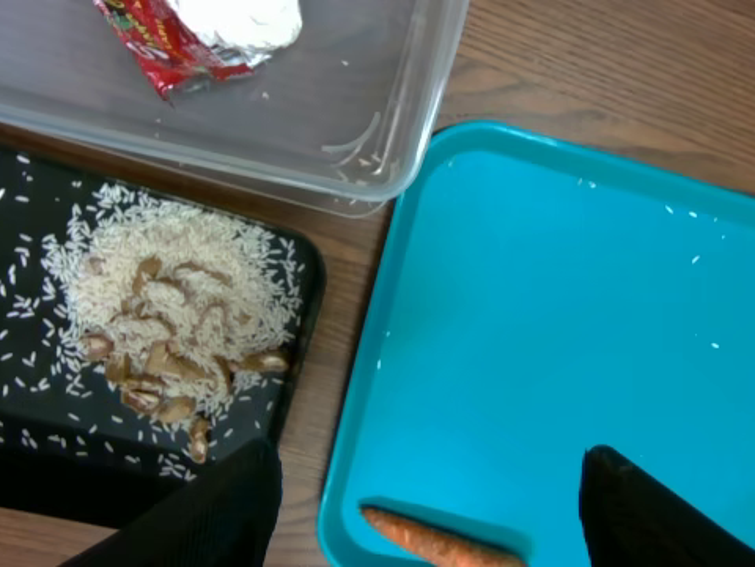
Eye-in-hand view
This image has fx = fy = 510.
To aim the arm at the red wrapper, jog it 11.9 cm to the left and 6.2 cm up.
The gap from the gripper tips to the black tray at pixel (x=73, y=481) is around 31.5 cm.
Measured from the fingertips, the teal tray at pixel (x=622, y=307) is 26.5 cm away.
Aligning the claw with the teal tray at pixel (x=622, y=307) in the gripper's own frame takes 12.2 cm to the right and 8.6 cm down.
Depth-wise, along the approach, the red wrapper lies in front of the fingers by 18.8 cm.
